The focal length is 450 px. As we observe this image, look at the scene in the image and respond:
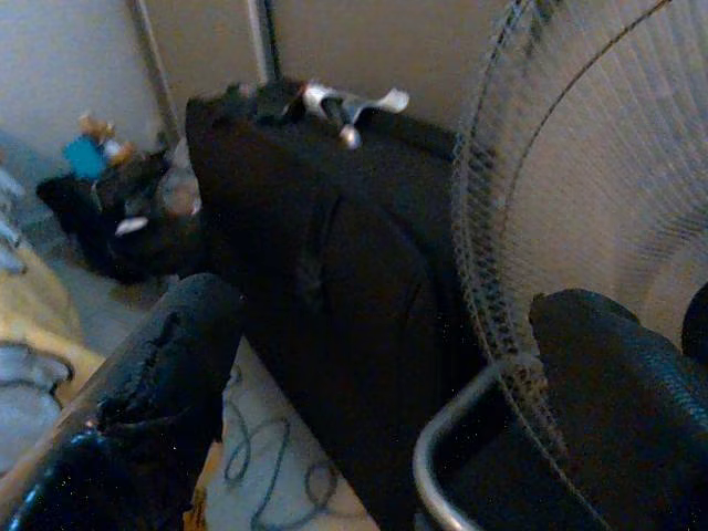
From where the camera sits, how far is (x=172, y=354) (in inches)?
2.76

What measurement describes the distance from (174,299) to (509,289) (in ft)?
0.937

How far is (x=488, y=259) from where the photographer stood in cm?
33.5

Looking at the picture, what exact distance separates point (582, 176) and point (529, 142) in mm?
40

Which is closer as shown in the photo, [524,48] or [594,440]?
[594,440]

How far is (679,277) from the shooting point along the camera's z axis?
21.2 centimetres

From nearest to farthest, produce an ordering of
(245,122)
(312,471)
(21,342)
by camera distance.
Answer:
(21,342) → (245,122) → (312,471)

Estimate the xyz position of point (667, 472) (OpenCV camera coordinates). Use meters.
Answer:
(0.044, 0.030, 0.063)

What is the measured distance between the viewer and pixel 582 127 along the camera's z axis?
23.5 centimetres

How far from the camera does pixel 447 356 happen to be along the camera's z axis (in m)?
0.462

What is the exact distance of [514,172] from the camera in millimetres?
285

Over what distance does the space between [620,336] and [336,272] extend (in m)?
0.460

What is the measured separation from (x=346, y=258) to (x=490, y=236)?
0.692ft

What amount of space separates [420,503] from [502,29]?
15.12 inches

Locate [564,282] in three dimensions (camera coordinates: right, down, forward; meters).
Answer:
(0.131, 0.014, 0.278)

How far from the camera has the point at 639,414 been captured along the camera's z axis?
67 millimetres

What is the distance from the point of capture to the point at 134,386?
0.209ft

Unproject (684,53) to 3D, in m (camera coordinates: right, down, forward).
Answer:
(0.137, -0.086, 0.186)

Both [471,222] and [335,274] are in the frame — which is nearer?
[471,222]

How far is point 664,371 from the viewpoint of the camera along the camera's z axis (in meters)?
0.067

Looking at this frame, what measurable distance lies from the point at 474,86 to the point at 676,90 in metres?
0.128

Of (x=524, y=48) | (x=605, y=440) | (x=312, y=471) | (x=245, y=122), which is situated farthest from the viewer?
(x=312, y=471)

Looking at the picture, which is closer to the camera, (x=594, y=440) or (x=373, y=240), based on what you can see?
(x=594, y=440)
